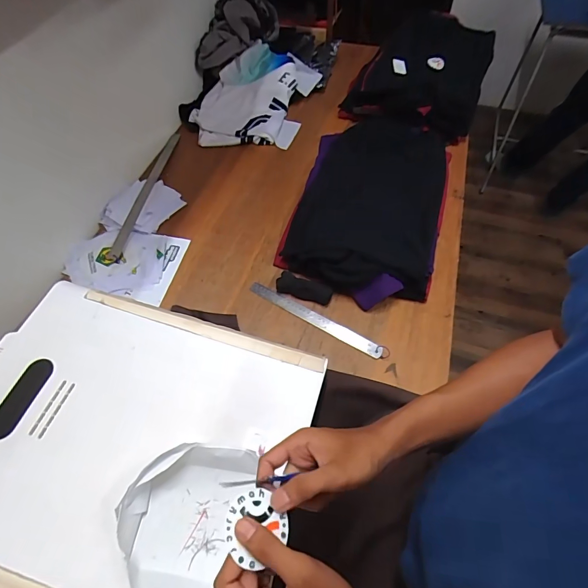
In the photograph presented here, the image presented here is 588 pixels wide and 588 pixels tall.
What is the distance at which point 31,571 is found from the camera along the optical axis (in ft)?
1.431

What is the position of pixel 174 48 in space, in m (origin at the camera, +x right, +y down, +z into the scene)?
(-0.367, -0.754, 1.128)

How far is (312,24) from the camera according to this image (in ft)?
4.714

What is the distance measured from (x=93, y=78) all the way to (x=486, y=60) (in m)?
1.358

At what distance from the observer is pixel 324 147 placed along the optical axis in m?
1.105

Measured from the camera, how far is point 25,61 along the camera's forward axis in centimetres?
106.0

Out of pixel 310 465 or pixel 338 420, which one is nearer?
pixel 310 465

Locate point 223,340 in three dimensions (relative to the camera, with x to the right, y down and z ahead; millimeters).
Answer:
(-115, 76, 595)

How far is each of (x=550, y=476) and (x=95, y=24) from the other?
1.404m

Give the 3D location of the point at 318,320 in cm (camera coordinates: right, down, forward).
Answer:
(5.3, 5.7, 79.9)

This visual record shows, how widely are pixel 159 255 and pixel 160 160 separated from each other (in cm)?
35.2

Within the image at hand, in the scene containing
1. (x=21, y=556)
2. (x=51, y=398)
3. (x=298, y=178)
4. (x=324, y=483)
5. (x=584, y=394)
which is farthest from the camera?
(x=298, y=178)

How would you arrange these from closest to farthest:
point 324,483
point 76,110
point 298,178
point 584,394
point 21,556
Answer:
1. point 584,394
2. point 324,483
3. point 21,556
4. point 298,178
5. point 76,110

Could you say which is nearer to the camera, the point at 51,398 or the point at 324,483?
the point at 324,483

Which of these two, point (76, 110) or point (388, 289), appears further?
point (76, 110)

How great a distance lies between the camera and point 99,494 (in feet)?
1.563

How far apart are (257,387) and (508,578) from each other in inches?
14.21

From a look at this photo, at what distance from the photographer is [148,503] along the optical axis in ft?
1.544

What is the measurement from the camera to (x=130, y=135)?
4.368ft

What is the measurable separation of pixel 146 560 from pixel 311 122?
116.6 centimetres

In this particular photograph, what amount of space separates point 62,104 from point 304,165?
0.795 m

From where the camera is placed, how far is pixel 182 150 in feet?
3.637

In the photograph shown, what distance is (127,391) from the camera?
1.796ft
